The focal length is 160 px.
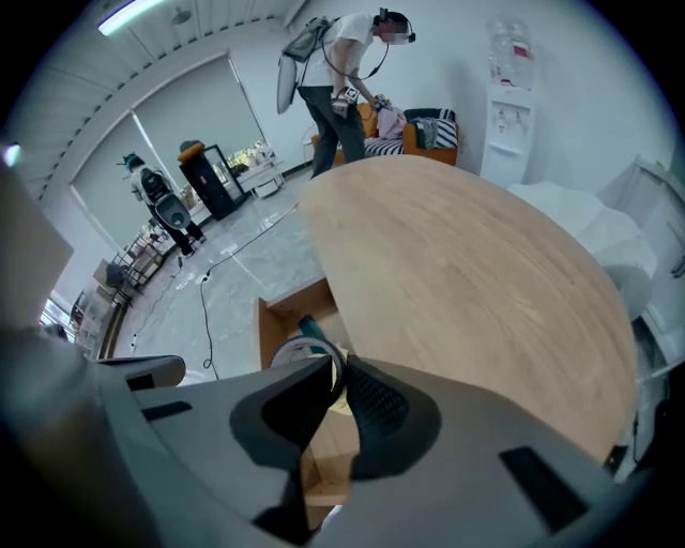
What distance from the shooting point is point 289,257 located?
101.1 centimetres

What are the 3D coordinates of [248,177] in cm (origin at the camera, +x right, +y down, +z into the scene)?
(-145.2, -161.7, 212.0)

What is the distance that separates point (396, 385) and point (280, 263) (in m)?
1.021

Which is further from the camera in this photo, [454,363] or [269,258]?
[269,258]

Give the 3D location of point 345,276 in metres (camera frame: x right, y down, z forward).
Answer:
(0.007, -0.003, 0.228)

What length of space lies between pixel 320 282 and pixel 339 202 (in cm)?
21.0

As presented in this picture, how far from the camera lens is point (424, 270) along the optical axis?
0.200 meters

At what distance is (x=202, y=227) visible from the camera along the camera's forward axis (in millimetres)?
2207

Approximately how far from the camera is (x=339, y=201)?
37.7cm

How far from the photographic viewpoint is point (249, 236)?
1.380 meters

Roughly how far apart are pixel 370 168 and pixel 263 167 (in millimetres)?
2549

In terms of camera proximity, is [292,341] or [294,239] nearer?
[292,341]

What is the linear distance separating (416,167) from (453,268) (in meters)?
0.425

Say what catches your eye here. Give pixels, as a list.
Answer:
- roll (302,350)

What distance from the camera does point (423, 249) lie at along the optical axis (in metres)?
0.221

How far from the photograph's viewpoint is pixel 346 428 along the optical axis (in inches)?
7.60

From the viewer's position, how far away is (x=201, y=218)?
212.5 centimetres

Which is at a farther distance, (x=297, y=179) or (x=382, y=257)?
(x=297, y=179)
